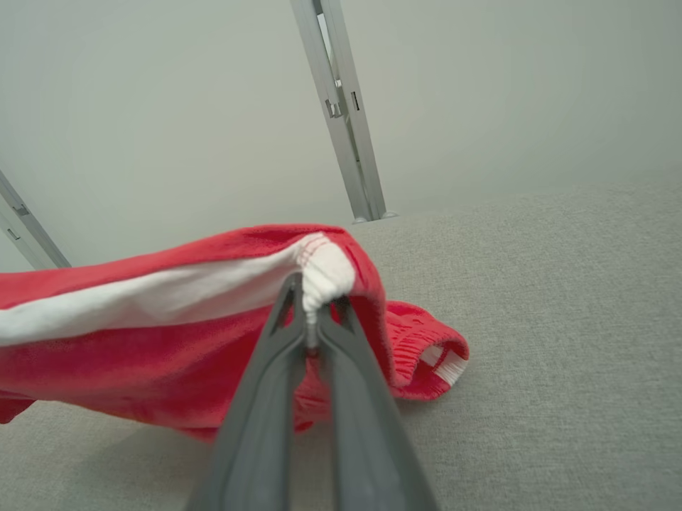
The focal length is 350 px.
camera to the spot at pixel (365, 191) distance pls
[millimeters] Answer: 782 mm.
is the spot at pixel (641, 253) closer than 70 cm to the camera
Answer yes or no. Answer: Yes.
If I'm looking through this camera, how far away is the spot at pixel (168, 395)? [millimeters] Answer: 133 mm.
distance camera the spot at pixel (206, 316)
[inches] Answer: 4.6 in.
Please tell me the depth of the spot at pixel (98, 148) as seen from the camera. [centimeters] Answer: 81.6 cm.
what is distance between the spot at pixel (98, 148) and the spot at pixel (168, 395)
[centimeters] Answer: 93.5 cm.
